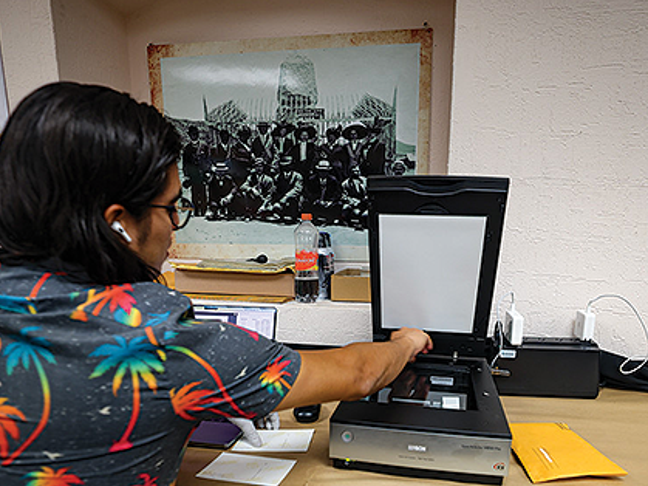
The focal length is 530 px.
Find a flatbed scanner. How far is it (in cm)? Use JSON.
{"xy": [453, 314], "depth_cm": 113.0}
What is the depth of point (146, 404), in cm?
65.8
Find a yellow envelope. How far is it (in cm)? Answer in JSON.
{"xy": [559, 452], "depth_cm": 94.6}
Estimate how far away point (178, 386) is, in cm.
67.2
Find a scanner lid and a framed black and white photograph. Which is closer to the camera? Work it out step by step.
Scanner lid: at (435, 256), depth ≈ 109.3 cm
Framed black and white photograph: at (291, 133), depth ≈ 157.5 cm
Depths: 109.3 < 157.5
Answer: scanner lid
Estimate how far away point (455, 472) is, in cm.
87.1
